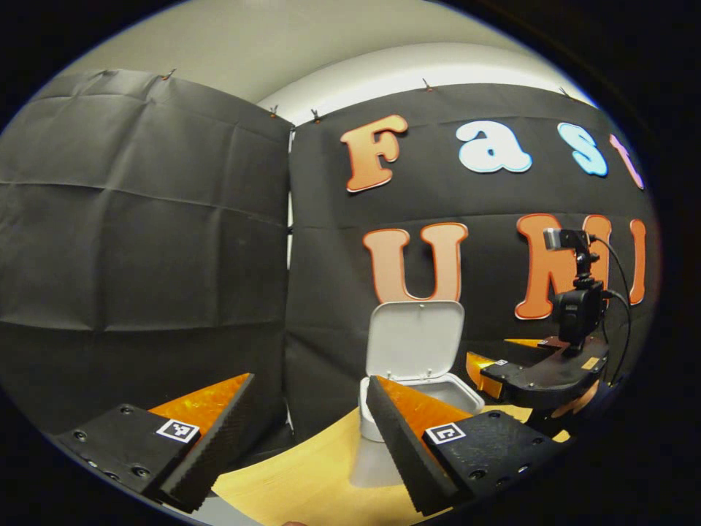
Determine whether pixel column 423, row 214 is located at a distance greater than 20 inches from the camera.
a) No
b) Yes
-> b
Say the depth of pixel column 441, row 351.
a) 165 inches
b) 39 inches
c) 80 inches
d) 19 inches
-> d
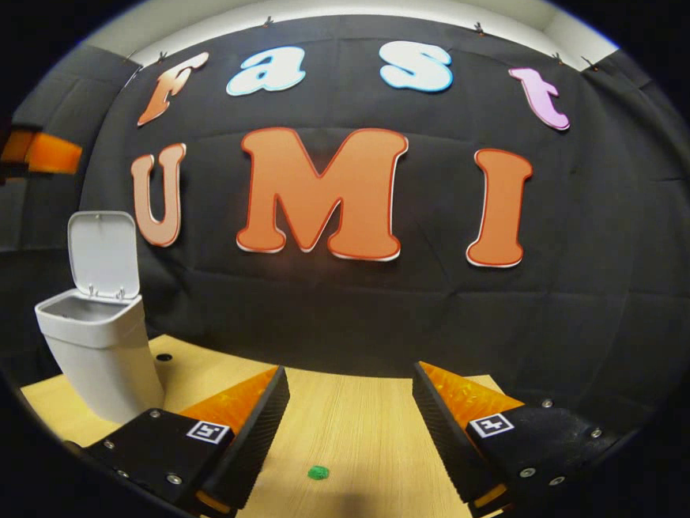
Determine whether pixel column 412, row 80 is located at a distance greater than 40 inches from the camera.
a) No
b) Yes
-> a
Say the depth of pixel column 352, row 364.
a) 50 inches
b) 24 inches
c) 101 inches
-> b
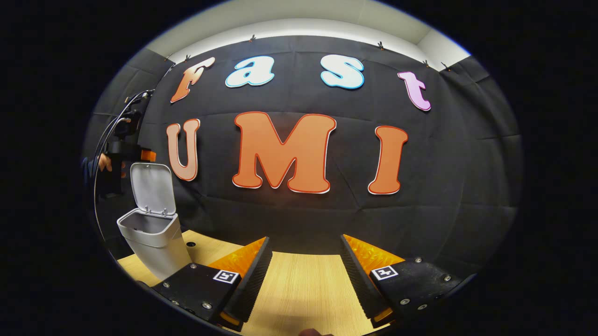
Determine whether the wooden table located at column 303, row 284 is located at a distance greater than 39 inches from the camera.
a) No
b) Yes
-> a
Say the depth of pixel column 307, row 100.
a) 9 inches
b) 19 inches
c) 4 inches
-> b
